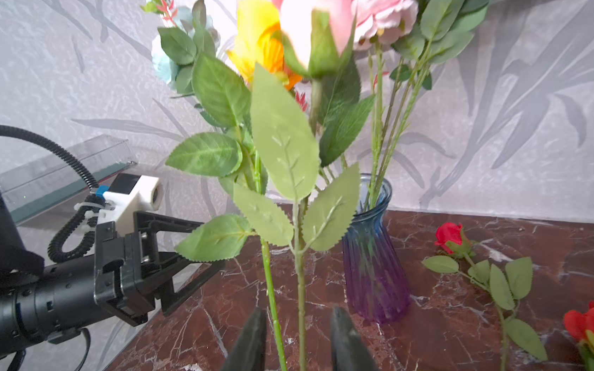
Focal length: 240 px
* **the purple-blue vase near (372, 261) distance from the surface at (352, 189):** 9in
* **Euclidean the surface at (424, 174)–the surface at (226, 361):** 23in
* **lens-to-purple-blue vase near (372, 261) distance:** 14in
